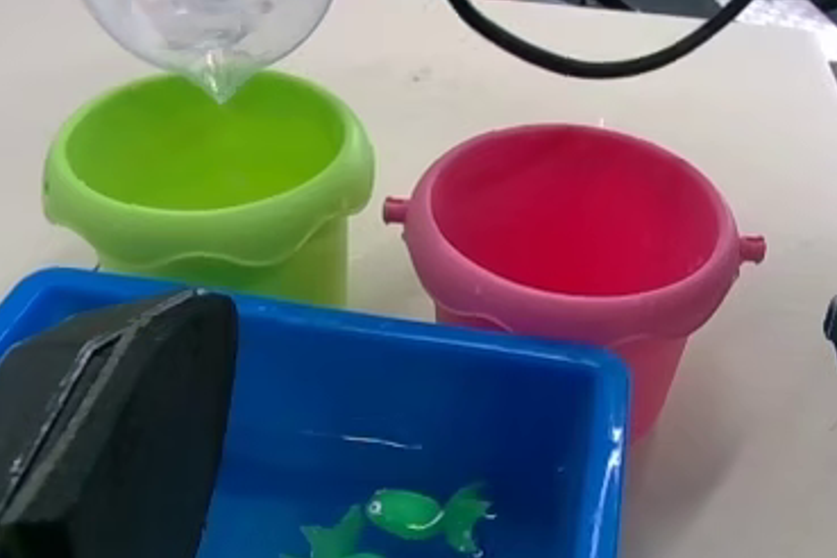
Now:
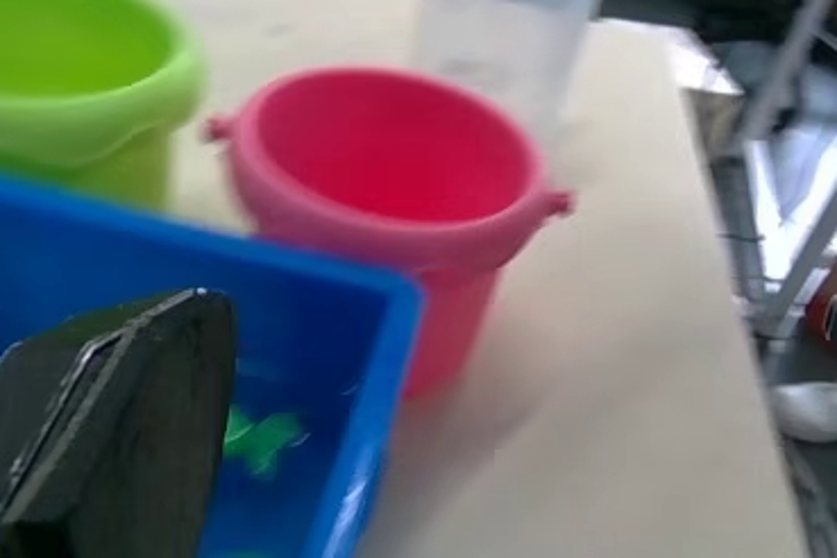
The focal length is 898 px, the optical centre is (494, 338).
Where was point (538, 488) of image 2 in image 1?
[751, 548]
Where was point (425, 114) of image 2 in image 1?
[593, 167]
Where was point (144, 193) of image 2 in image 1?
[329, 283]
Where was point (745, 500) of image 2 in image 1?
out of view
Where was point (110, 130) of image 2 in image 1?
[294, 226]
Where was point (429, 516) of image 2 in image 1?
out of view
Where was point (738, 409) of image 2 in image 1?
out of view
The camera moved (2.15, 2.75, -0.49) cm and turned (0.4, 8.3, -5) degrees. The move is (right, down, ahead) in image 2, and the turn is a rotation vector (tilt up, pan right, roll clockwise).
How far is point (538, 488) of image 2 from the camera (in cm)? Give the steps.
Match in image 1: (751, 548)
Lens distortion: small
Corrected for the turn = (751, 548) rotated by (-0.4, -8.3, 5) degrees = (597, 564)
Shift in y = 564 - 488 = 76 px
Pixels from centre = 564 - 338 = 226 px
Depth = (focal length * move down - pixels from centre * move ahead) / shift = (898 * 2.75 - 226 * (-0.49)) / 76 = (2469.5 - (-110.74)) / 76 = 2580.24 / 76 = 34.0 cm
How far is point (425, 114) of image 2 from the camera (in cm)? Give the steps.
Match in image 1: (593, 167)
Lens distortion: small
Corrected for the turn = (593, 167) rotated by (-0.4, -8.3, 5) degrees = (477, 178)
Shift in y = 178 - 114 = 64 px
Pixels from centre = 178 - 338 = -160 px
Depth = (focal length * move down - pixels from centre * move ahead) / shift = (898 * 2.75 - (-160) * (-0.49)) / 64 = (2469.5 - 78.4) / 64 = 2391.1 / 64 = 37.4 cm
